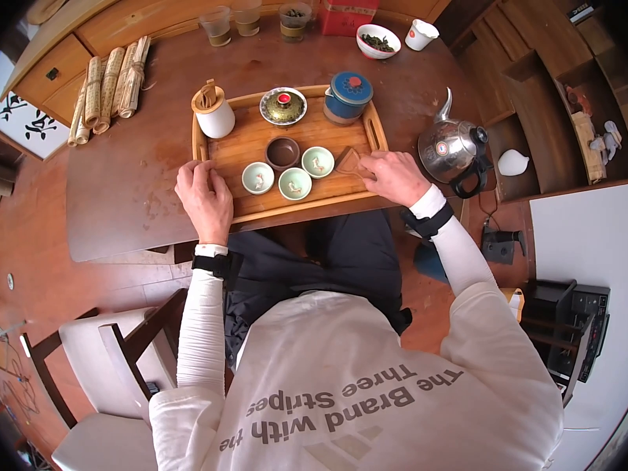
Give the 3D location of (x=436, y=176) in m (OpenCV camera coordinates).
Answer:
(0.277, -0.134, 0.487)

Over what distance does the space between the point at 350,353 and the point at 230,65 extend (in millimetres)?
636

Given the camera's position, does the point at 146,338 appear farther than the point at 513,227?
No

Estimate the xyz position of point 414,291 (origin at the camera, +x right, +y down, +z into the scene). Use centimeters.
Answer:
(52.6, 29.1, 116.6)

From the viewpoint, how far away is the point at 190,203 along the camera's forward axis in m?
0.34

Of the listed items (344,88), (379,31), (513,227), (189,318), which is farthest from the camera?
(513,227)

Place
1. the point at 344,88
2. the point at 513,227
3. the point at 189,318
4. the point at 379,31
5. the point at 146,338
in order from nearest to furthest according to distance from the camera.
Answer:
the point at 189,318
the point at 344,88
the point at 379,31
the point at 146,338
the point at 513,227

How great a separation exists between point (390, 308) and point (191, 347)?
0.42 meters

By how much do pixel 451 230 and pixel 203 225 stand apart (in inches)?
15.35

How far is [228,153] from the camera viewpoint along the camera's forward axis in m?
0.42

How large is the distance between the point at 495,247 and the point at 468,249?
1.34m

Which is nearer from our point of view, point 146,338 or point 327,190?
point 327,190

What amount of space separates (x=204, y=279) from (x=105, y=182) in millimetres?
400

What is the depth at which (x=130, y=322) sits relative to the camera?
58.0 centimetres

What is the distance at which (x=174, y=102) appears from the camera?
427 mm

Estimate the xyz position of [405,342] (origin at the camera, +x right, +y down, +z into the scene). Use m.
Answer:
(0.517, 0.605, 1.204)

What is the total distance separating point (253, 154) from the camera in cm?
42.7

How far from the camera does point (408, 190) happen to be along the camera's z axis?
35.2cm

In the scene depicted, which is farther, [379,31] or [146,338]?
[146,338]

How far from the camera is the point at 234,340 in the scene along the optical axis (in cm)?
50.9

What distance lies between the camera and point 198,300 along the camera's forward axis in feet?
1.02

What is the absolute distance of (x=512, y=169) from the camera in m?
1.23

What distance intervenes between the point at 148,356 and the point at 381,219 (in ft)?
2.68
